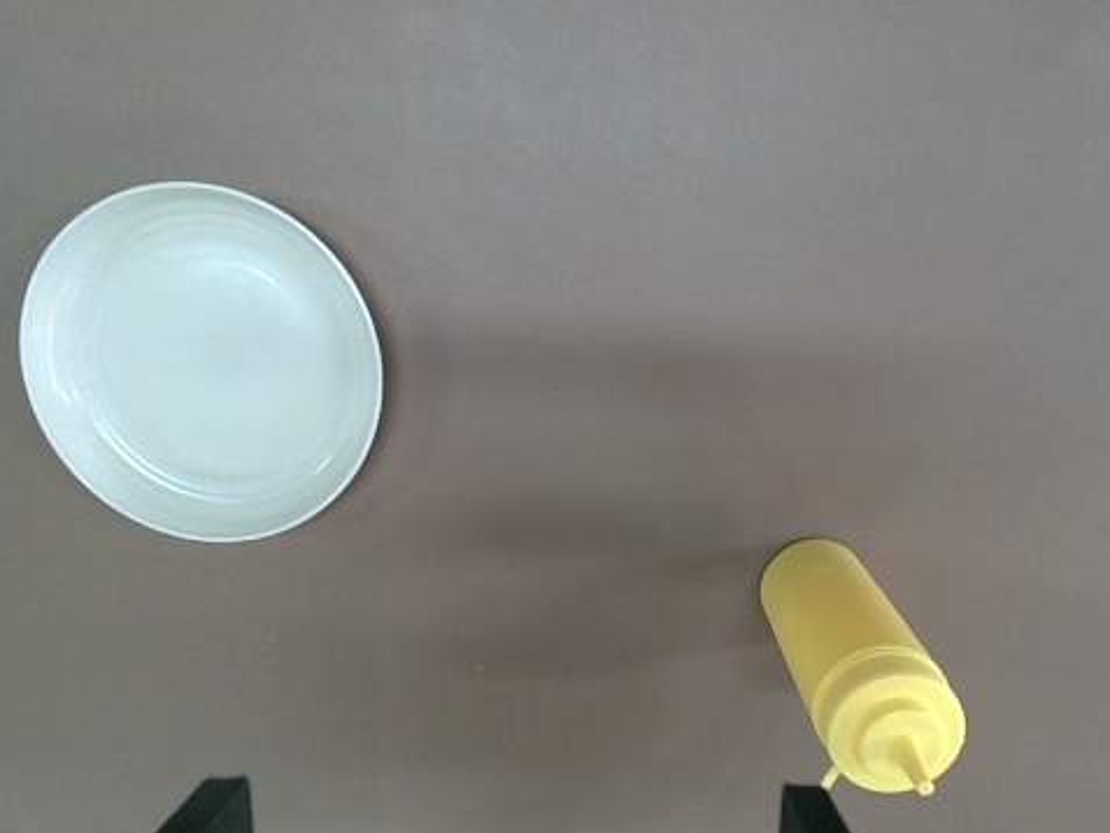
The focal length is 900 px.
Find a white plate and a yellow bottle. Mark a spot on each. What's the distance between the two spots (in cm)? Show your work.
White plate: pixel (201, 361), depth ≈ 50.7 cm
Yellow bottle: pixel (857, 661), depth ≈ 40.6 cm
Offset across the image ≈ 37.1 cm
Depth offset = 50.7 - 40.6 = 10.1 cm
Distance = √(offset across the image² + depth offset²) = √(37.1² + 10.1²) = 38.5 cm
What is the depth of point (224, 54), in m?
0.467
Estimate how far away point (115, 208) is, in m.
0.468
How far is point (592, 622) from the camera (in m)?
0.562
